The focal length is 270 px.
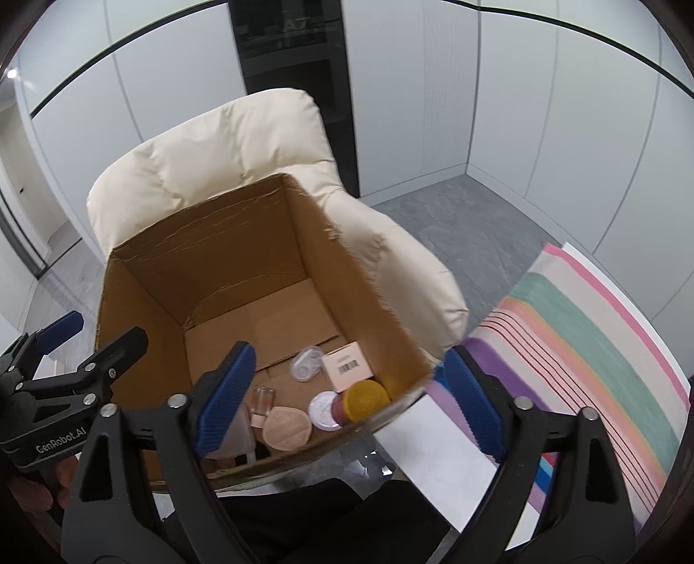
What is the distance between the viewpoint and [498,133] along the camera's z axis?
1.085 m

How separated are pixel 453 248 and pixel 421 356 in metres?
1.004

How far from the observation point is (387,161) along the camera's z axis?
3.754ft

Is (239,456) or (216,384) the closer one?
(216,384)

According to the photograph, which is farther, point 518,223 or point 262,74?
point 518,223

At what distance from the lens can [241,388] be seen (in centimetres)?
9.2

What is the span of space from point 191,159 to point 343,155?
0.724 metres

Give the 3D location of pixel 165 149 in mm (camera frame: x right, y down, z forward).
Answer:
(-348, -235, 380)

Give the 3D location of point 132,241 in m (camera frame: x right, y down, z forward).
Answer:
(-0.286, -0.042, 0.266)

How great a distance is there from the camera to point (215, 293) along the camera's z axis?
411mm

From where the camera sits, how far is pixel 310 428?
30.3cm

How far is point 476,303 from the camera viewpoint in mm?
893

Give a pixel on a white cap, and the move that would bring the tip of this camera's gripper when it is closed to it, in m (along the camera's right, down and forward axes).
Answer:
(322,410), offset (-0.035, 0.144, 0.188)

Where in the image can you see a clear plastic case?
(305,363)

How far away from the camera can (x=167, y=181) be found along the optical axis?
40.1 cm

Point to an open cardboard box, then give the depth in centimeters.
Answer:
(143,320), 28.7 centimeters

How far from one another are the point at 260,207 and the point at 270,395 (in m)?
0.258

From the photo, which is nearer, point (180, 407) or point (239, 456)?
point (180, 407)

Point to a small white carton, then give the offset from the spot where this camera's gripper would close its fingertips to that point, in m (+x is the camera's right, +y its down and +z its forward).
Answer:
[347,363], offset (-0.003, 0.076, 0.191)

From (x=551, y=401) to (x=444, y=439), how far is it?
0.551 feet

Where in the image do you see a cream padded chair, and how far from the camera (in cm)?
(207, 143), 41.4 cm

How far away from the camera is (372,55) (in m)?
0.746

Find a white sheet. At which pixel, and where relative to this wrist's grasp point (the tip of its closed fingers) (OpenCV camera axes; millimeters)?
(439,442), offset (106, 164, 127)
